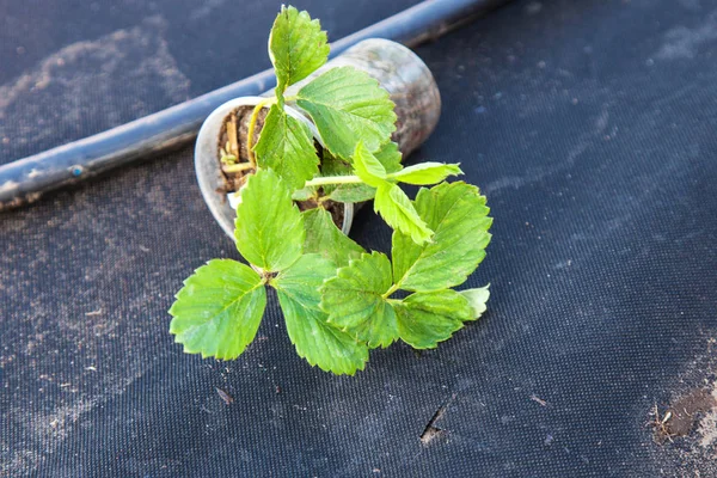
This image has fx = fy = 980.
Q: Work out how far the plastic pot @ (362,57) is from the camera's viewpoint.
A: 43.9cm
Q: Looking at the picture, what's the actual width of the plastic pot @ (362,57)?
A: 7.2cm
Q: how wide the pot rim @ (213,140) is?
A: 7.4cm
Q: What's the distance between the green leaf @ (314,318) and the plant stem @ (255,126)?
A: 8.9cm
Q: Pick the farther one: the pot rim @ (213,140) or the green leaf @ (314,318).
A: The pot rim
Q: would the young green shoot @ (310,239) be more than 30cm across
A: No
